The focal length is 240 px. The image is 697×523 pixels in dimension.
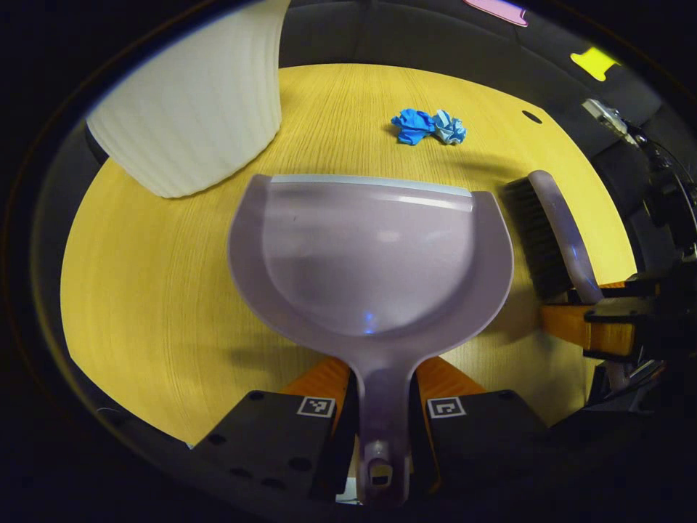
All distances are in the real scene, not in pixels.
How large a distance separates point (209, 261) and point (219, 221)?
0.04m

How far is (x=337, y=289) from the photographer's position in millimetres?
160

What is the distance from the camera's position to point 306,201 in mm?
177

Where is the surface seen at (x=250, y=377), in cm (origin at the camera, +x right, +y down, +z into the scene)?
(-7.7, 9.6, 14.3)

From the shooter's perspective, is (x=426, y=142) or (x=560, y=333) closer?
(x=560, y=333)

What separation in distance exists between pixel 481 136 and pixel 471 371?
1.037 ft

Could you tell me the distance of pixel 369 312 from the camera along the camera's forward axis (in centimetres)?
15.4

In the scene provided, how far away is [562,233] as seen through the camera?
132 mm

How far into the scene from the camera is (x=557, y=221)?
13.6 centimetres

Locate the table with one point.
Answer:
(149, 290)

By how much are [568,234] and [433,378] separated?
6.93 inches

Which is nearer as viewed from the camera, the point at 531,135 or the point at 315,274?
the point at 315,274

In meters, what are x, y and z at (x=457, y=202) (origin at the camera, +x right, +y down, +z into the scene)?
(0.088, -0.057, 0.171)

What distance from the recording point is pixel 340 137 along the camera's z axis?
0.705ft

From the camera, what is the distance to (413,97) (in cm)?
25.0

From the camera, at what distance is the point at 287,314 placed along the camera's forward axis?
140 millimetres

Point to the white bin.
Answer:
[194,102]

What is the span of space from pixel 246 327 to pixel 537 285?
0.851ft
